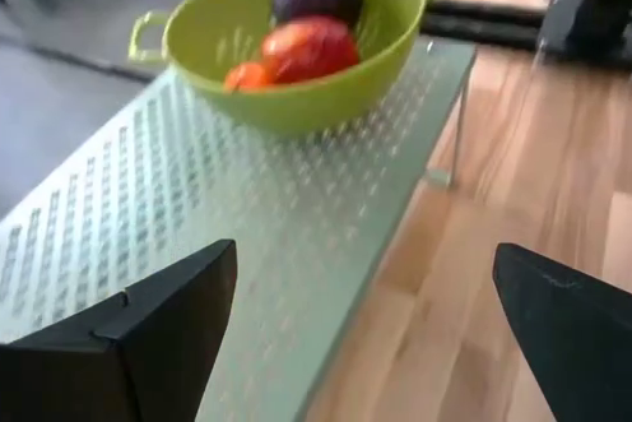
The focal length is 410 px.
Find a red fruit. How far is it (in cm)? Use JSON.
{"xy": [308, 47], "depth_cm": 22.3}
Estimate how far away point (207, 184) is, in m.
0.26
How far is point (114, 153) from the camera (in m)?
0.29
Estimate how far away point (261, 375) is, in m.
0.18
